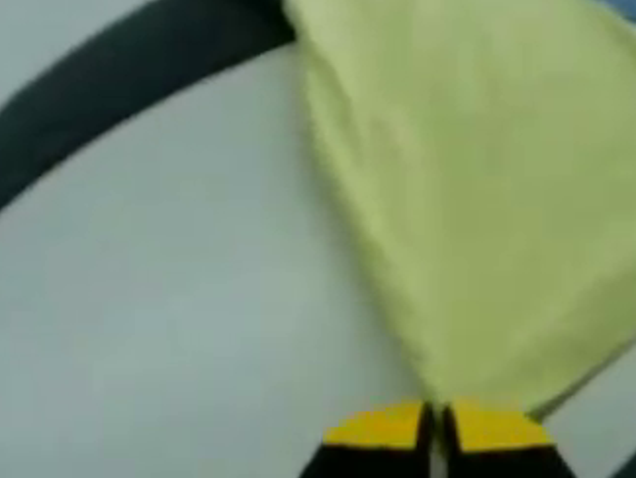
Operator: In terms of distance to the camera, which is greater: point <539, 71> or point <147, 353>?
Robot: point <539, 71>
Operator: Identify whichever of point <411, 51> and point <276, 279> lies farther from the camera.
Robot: point <411, 51>
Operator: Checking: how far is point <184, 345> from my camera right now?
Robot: 6.2 inches
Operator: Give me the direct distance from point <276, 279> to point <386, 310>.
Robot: 1.8 inches
